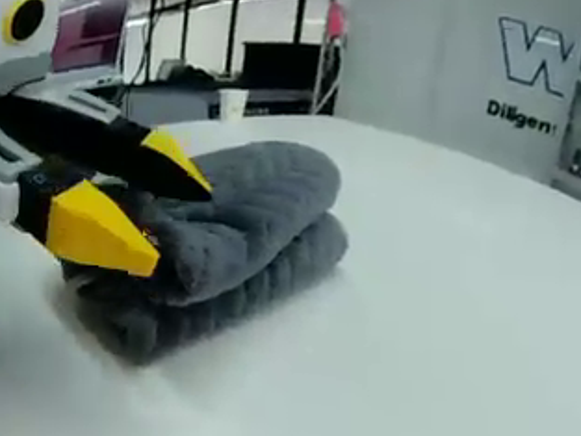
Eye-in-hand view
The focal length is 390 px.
Find the depth of the point at x=292, y=47. Answer in m.
3.6
Distance from camera to the point at x=281, y=17: does it exceed 2 m?
Yes
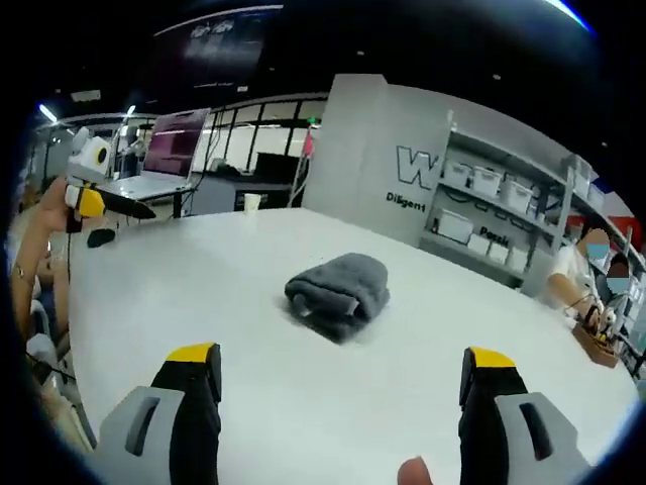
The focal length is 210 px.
Find the depth of the point at x=295, y=164. Answer in m.
3.3
Distance from camera to the point at x=397, y=229: does it exceed 1.2 m?
Yes
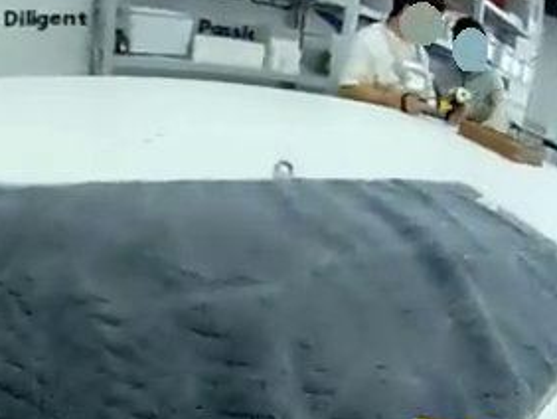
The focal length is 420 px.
Find the depth of the point at x=311, y=78. Answer in m.
2.7
Distance from camera to the point at x=78, y=54: does it exceed 1.5 m?
Yes
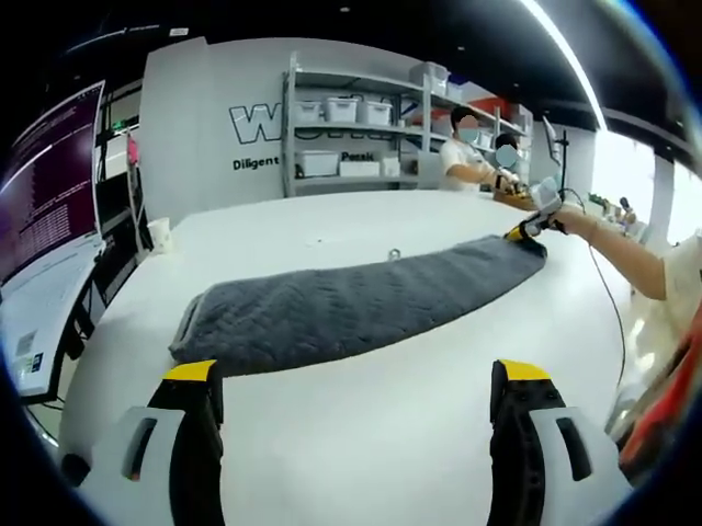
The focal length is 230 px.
Find the depth of the point at x=244, y=344. Answer in m.
0.2
Distance from camera to the point at x=362, y=270: does it exceed 0.2 m?
Yes
